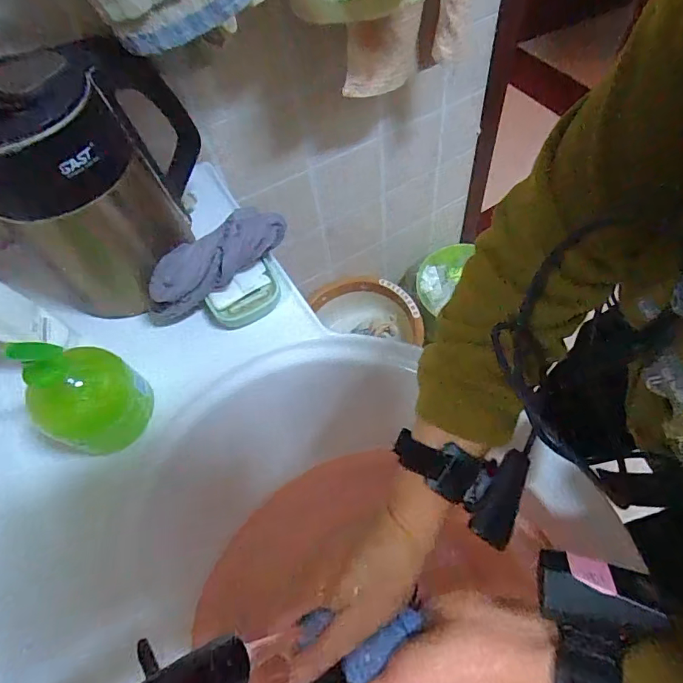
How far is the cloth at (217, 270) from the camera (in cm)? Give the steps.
Opposite edges: (149, 315), (280, 216)
Physical span ≈ 18.8 cm
Span in pixels = √((280 - 149)² + (315 - 216)²) = 164 px
Focal length ≈ 460 px
Depth = focal length · physical span / span in pixels = 460 · 18.8 / 164 = 52.7 cm
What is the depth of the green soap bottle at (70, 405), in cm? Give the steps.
Opposite edges: (24, 398), (153, 398)
Physical span ≈ 11.8 cm
Span in pixels = 153 - 24 = 129 px
Depth = focal length · physical span / span in pixels = 460 · 11.8 / 129 = 42.1 cm
